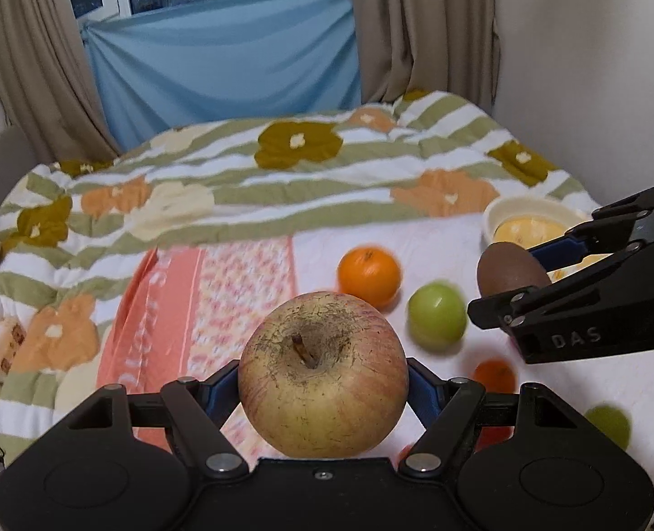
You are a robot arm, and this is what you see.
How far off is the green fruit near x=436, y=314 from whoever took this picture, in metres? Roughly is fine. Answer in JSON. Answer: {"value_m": 0.25}
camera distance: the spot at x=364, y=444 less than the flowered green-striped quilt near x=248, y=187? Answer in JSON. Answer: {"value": true}
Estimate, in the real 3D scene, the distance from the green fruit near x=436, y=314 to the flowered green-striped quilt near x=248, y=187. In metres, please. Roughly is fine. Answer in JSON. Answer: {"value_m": 0.66}
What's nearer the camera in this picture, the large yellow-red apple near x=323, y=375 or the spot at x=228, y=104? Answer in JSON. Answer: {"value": "large yellow-red apple near x=323, y=375"}
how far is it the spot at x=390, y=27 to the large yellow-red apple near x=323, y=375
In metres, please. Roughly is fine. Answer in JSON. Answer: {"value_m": 1.29}
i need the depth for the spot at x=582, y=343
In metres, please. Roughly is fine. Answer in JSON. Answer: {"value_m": 0.09}
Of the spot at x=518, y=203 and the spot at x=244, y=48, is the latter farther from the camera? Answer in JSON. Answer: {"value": true}
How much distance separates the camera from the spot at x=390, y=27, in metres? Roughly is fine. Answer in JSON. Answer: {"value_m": 0.99}
